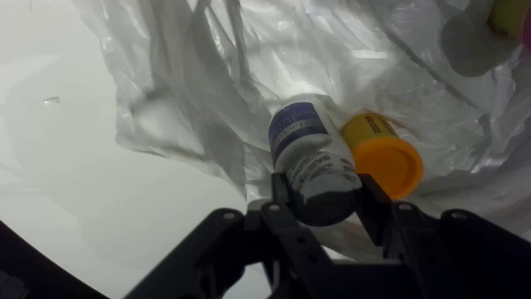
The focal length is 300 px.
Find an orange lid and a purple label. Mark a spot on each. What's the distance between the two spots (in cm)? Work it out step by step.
Orange lid: at (388, 159), depth ≈ 19.5 cm
Purple label: at (295, 123), depth ≈ 16.8 cm
Offset across the image ≈ 6.5 cm
Depth offset = 19.5 − 16.8 = 2.7 cm
Total distance = √(offset across the image² + depth offset²) = √(6.5² + 2.7²) = 7.0 cm
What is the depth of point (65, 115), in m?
0.251
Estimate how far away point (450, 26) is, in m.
0.192
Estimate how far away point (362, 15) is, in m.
0.189
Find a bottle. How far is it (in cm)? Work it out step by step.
Location: (310, 152)
Edges: (283, 173), (347, 146)
Size in the image = √((347 − 283)² + (173 − 146)²) = 69 px
Real size ≈ 3.6 cm
Depth = focal length × real size / size in the image = 300 × 3.6 / 69 = 15.7 cm
